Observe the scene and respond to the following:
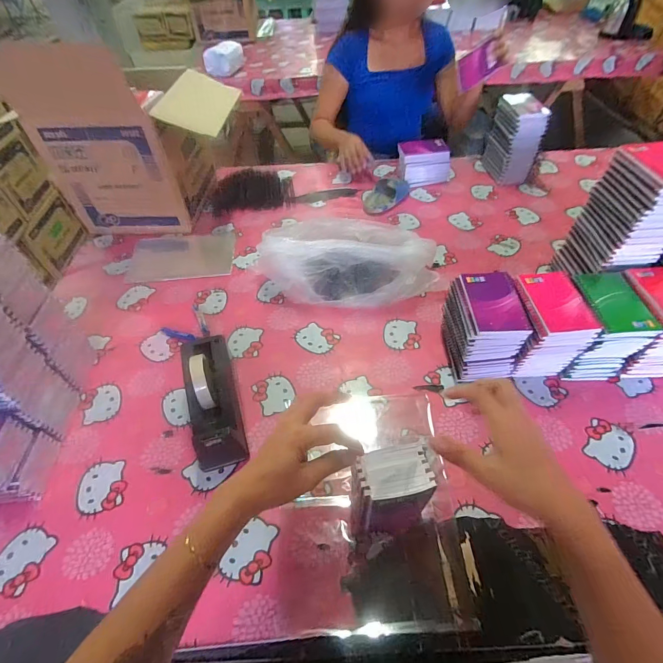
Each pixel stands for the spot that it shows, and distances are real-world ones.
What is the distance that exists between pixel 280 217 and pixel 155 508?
77.8 centimetres

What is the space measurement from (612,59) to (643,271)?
6.476 feet

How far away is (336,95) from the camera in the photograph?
4.097ft

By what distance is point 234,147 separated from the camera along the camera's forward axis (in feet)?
8.14

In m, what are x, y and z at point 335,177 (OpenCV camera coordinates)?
(0.013, -0.492, 1.179)

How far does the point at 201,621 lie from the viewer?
471 millimetres

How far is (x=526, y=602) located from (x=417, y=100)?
1.41 m

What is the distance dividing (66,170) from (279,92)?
1.34 meters

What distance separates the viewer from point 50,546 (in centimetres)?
53.5

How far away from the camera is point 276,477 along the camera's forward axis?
0.36 metres

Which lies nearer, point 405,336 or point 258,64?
point 405,336

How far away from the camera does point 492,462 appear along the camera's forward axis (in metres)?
0.33

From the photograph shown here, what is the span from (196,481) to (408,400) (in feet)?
1.24

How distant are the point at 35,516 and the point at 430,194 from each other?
45.01 inches

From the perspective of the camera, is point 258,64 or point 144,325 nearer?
point 144,325

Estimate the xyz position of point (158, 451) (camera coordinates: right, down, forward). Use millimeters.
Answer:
(-290, 200, 619)

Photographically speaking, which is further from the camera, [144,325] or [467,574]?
[144,325]

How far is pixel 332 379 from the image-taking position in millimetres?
695

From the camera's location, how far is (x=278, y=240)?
76.1cm

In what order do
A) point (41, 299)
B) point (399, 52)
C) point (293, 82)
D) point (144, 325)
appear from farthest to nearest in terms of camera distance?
point (293, 82), point (399, 52), point (144, 325), point (41, 299)

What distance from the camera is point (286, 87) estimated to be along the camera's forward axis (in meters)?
1.86

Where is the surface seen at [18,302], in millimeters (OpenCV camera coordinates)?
(-472, -44, 559)

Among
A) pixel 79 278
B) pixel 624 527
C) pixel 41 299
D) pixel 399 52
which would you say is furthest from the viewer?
pixel 399 52
